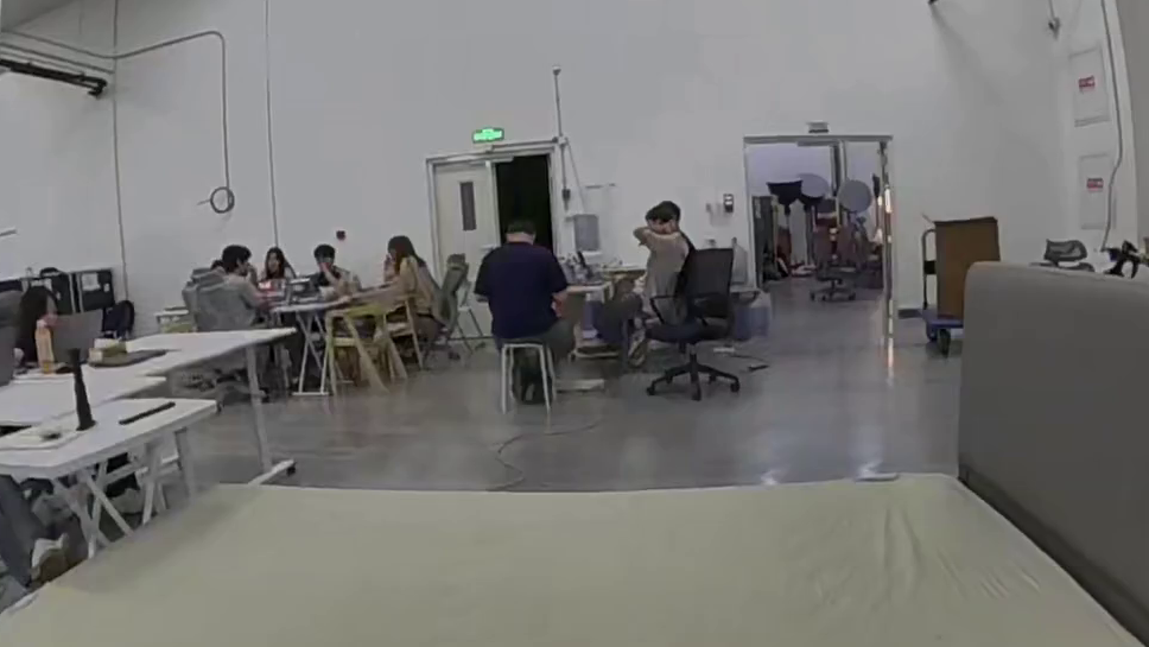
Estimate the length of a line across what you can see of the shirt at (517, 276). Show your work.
Actual size ≈ 60.1 cm
Endpoints: (504, 244), (541, 334)
Apparent size = √((541 − 504)² + (334 − 244)²) = 97 px
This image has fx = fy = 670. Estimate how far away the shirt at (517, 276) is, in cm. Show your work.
Distance from the camera = focal length × actual size / apparent size = 670 × 60.1 / 97 = 415.1 cm
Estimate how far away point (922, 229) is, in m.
6.893
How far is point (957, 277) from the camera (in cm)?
502.9
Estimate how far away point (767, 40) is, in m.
6.788
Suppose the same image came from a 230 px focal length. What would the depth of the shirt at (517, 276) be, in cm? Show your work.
Distance from the camera = focal length × actual size / apparent size = 230 × 60.1 / 97 = 142.5 cm
